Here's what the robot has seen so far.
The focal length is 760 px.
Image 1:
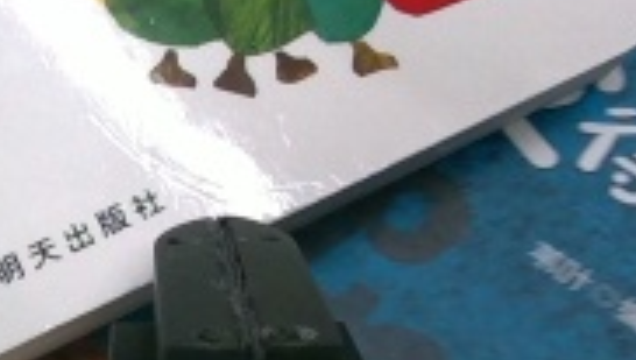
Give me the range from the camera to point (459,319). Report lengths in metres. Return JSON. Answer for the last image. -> {"value_m": 0.114}
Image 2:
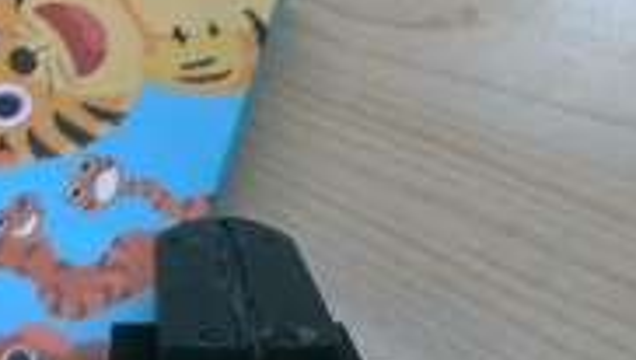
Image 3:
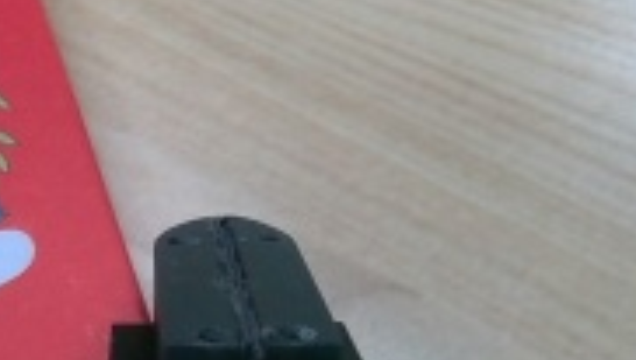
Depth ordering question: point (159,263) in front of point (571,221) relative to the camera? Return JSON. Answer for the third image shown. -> {"value": true}
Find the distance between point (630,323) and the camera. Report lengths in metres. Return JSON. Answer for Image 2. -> {"value_m": 0.139}
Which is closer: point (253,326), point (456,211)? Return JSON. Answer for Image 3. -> {"value": "point (253,326)"}
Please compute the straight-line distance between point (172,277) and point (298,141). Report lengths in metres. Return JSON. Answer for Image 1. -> {"value_m": 0.028}
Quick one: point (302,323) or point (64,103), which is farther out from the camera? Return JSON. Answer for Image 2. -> {"value": "point (64,103)"}
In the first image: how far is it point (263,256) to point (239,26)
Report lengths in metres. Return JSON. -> {"value_m": 0.036}
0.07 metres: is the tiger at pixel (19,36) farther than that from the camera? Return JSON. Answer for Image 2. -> {"value": true}
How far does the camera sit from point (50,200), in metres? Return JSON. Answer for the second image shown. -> {"value_m": 0.105}
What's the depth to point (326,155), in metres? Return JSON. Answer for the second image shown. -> {"value_m": 0.147}
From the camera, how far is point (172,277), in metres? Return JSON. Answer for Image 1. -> {"value_m": 0.079}
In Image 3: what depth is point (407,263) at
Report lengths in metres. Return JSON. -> {"value_m": 0.120}
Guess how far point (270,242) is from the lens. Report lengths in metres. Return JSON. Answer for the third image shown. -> {"value_m": 0.090}
